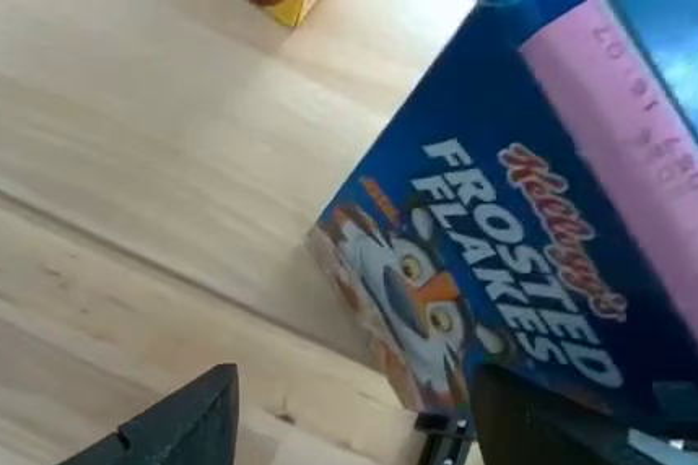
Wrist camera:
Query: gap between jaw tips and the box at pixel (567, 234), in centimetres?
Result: 4.9 cm.
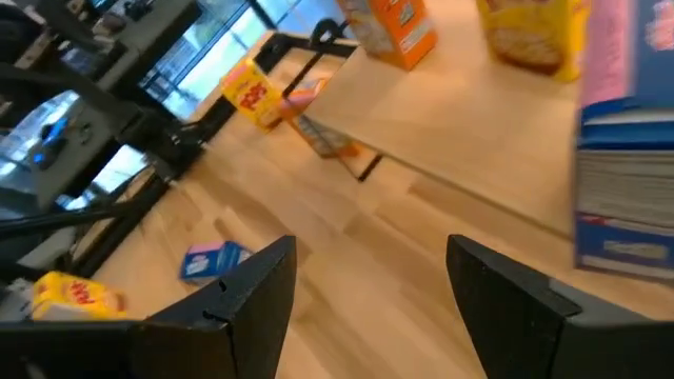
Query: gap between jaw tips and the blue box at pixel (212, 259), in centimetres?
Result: 31.0 cm.
